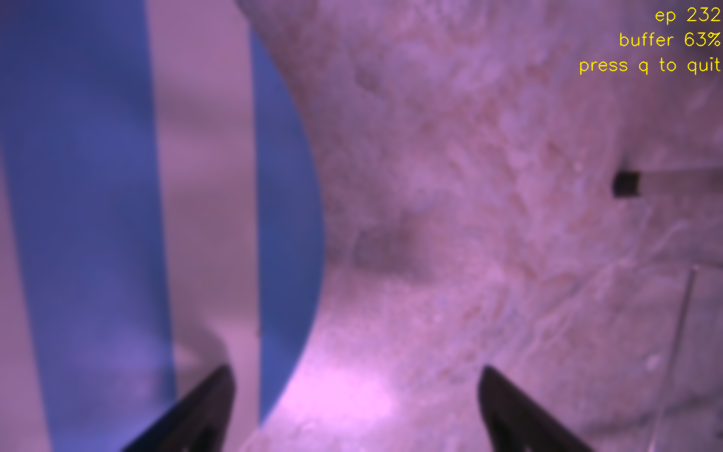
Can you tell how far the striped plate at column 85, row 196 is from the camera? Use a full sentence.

The photo places the striped plate at column 85, row 196 at a depth of 3.0 inches.

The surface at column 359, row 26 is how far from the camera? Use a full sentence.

The distance from the camera to the surface at column 359, row 26 comes out to 4.0 inches.

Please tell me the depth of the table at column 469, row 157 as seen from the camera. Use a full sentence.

The photo places the table at column 469, row 157 at a depth of 5.0 inches.

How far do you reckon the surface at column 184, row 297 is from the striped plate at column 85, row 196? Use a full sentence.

The distance of the surface at column 184, row 297 from the striped plate at column 85, row 196 is about 1.6 inches.

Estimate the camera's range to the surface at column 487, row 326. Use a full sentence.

The surface at column 487, row 326 has a depth from the camera of 5.7 inches.

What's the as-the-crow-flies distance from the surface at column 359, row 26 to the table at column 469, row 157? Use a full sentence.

The vector from the surface at column 359, row 26 to the table at column 469, row 157 has a length of 2.9 inches.

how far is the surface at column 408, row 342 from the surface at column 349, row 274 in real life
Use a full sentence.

Going straight from the surface at column 349, row 274 to the surface at column 408, row 342 covers 1.9 inches.

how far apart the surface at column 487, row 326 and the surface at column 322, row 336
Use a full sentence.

The surface at column 322, row 336 lies at a distance from the surface at column 487, row 326 of about 3.8 inches.

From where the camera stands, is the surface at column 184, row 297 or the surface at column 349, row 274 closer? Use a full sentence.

The surface at column 184, row 297 and the surface at column 349, row 274 differ in depth, and the closer of them is the surface at column 184, row 297.

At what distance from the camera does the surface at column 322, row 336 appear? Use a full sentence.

From the lens, the surface at column 322, row 336 is about 4.5 inches away.

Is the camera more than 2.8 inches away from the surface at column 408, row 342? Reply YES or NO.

YES

